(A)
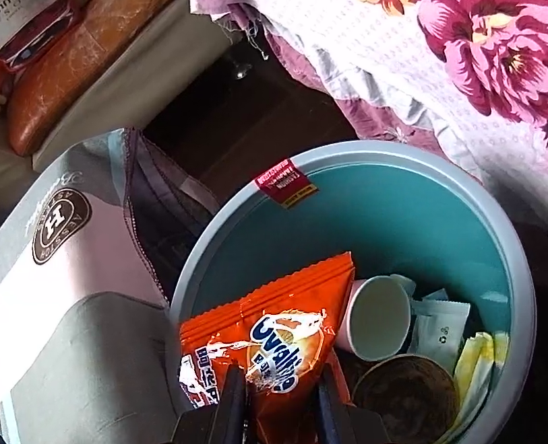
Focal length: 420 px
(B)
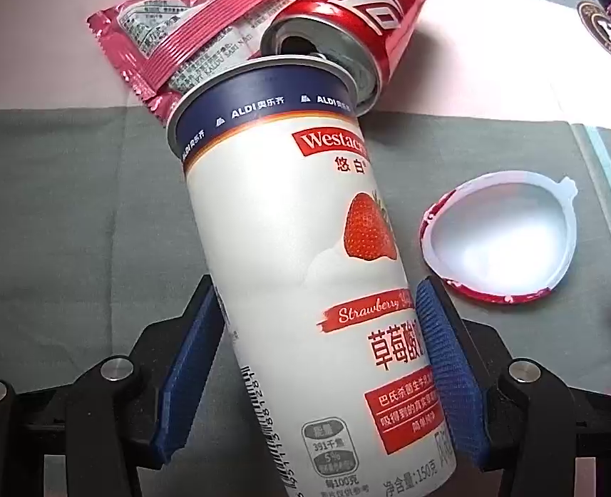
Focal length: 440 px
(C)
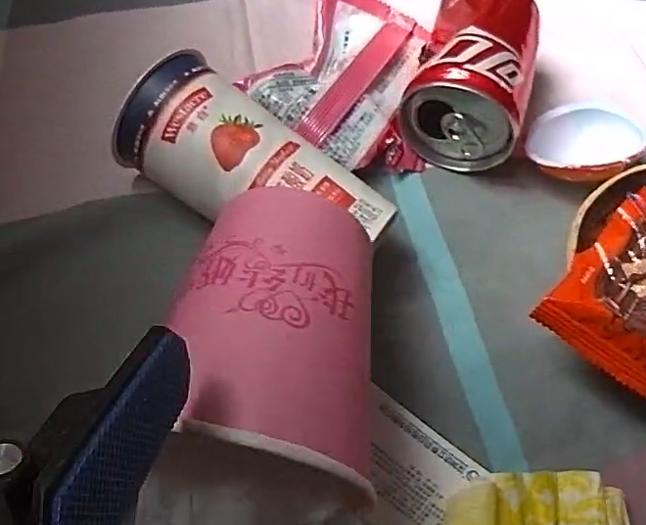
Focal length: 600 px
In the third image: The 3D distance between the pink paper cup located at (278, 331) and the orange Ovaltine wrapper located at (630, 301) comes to thirteen centimetres.
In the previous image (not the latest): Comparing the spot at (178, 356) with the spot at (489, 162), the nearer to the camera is the spot at (178, 356).
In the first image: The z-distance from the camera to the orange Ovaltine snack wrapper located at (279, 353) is twelve centimetres.
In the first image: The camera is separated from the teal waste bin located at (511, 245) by nineteen centimetres.
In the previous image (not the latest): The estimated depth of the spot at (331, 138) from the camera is ten centimetres.
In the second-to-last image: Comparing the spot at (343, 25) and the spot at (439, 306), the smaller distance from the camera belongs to the spot at (439, 306).
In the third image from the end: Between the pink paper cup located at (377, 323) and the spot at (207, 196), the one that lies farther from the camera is the spot at (207, 196).
